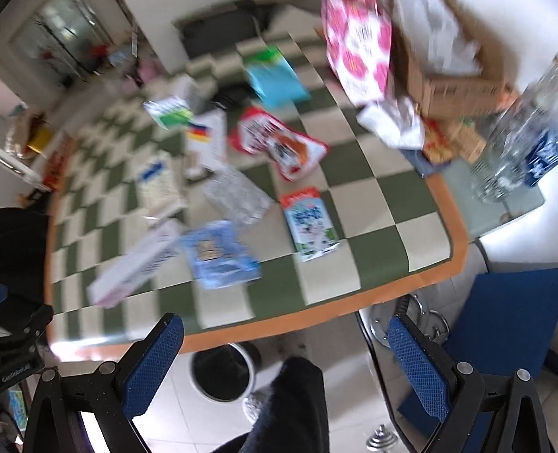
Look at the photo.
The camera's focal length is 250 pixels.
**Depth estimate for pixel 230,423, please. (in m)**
about 0.835 m

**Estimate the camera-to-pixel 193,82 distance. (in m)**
about 0.414 m

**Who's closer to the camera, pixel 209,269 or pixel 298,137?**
pixel 209,269

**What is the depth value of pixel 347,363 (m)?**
about 0.872 m

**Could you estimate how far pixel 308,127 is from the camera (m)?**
about 0.398 m

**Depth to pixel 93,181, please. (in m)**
about 0.467 m

